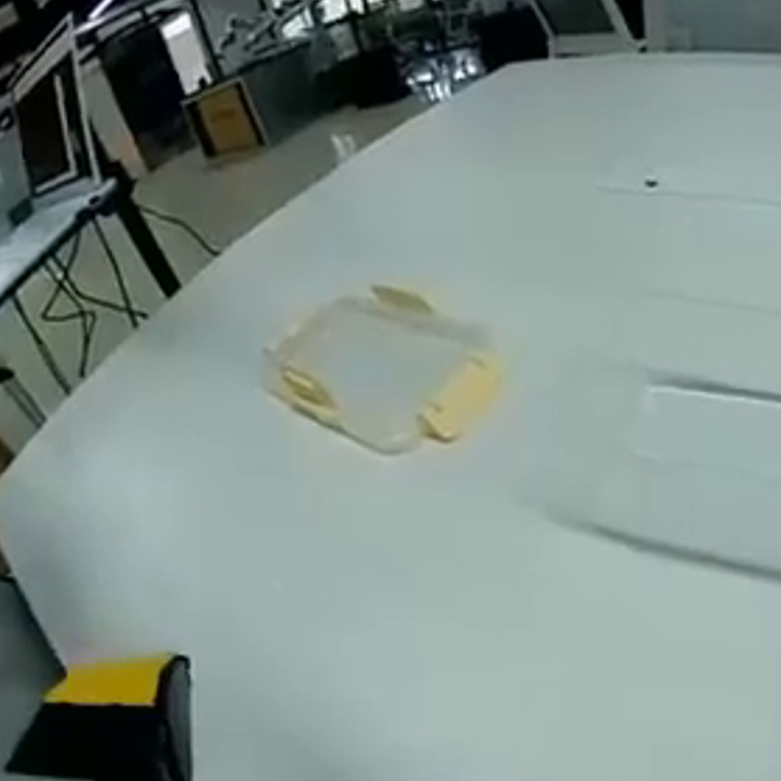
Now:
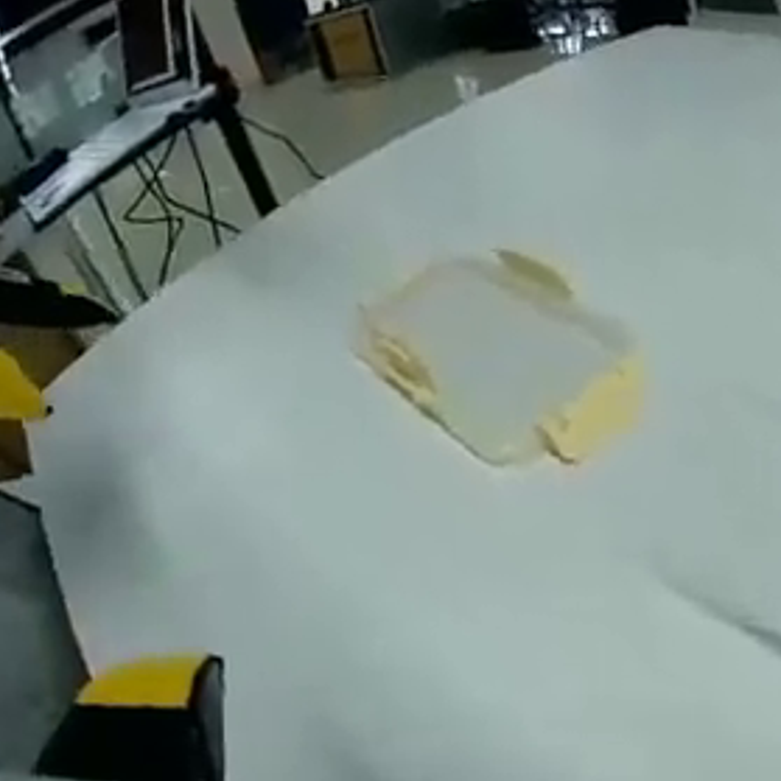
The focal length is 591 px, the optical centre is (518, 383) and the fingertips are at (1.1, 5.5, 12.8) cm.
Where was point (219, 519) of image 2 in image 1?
[173, 549]
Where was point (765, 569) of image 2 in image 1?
[620, 491]
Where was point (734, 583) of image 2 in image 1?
[595, 506]
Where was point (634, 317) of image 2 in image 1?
[492, 317]
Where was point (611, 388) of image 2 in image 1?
[473, 376]
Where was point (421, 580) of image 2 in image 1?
[341, 552]
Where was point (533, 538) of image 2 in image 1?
[425, 502]
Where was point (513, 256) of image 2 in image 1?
[384, 289]
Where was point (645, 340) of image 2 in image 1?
[503, 334]
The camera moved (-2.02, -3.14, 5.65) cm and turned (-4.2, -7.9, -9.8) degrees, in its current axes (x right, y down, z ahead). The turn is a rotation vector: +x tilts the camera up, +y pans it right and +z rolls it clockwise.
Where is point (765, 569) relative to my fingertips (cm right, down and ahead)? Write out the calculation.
Match in image 1: (620, 491)
Lens distortion: too large to triangulate
Estimated depth ≈ 21.2 cm
Right of the camera ≈ 9.8 cm
Down from the camera ≈ 7.4 cm
From the fingertips = (right, down, depth) − fingertips = (9.8, 7.4, 21.2) − (1.1, 5.5, 12.8) = (8.7, 1.9, 8.4) cm
Between the fingers? no
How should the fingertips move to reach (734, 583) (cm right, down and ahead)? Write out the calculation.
Match in image 1: (595, 506)
Lens distortion: too large to triangulate
Estimated depth ≈ 21.1 cm
Right of the camera ≈ 8.5 cm
Down from the camera ≈ 7.8 cm
From the fingertips = (right, down, depth) − fingertips = (8.5, 7.8, 21.1) − (1.1, 5.5, 12.8) = (7.4, 2.3, 8.3) cm
Between the fingers? no
